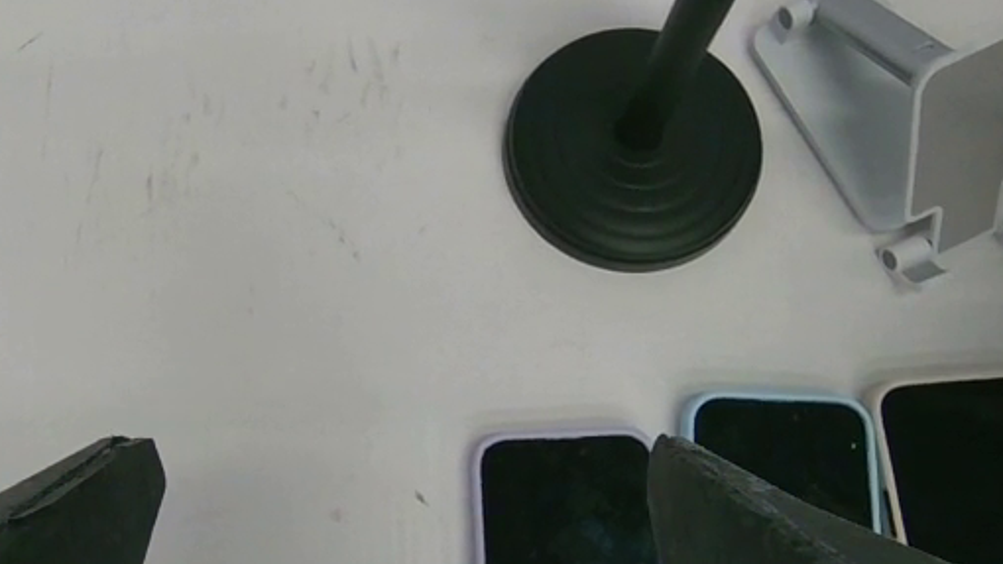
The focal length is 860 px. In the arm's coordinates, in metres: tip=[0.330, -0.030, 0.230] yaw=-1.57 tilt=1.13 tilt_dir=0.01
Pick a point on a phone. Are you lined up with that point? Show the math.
Phone: pixel (976, 470)
Where the gripper would land if it went straight down: (421, 525)
Error right in the picture: about 0.223 m
Error up in the picture: about 0.020 m
Picture right, in the arm's axes = (cos(yaw), sin(yaw)) = (cos(-1.57), sin(-1.57)) = (0.001, -1.000)
Picture up, in the arm's axes = (-sin(yaw), cos(yaw)) = (1.000, 0.001)
Move = error right * picture right + error up * picture up = 0.223 * (0.001, -1.000) + 0.020 * (1.000, 0.001) = (0.020, -0.223) m
Goal = tip + move = (0.330, -0.030) + (0.020, -0.223) = (0.350, -0.253) m
Distance to move = sqrt(0.020^2 + (-0.223)^2) = 0.224 m
Lined up (within 0.02 m)? 0.224 >= 0.02, so no
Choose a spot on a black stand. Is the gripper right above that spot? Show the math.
Black stand: pixel (636, 124)
Where the gripper would land if it went straight down: (421, 525)
Error right in the picture: about 0.090 m
Error up in the picture: about 0.161 m
Picture right, in the arm's axes = (cos(yaw), sin(yaw)) = (cos(-1.57), sin(-1.57)) = (0.001, -1.000)
Picture up, in the arm's axes = (-sin(yaw), cos(yaw)) = (1.000, 0.001)
Move = error right * picture right + error up * picture up = 0.090 * (0.001, -1.000) + 0.161 * (1.000, 0.001) = (0.161, -0.090) m
Goal = tip + move = (0.330, -0.030) + (0.161, -0.090) = (0.491, -0.120) m
Distance to move = sqrt(0.161^2 + (-0.090)^2) = 0.184 m
Lined up (within 0.02 m)? 0.184 >= 0.02, so no
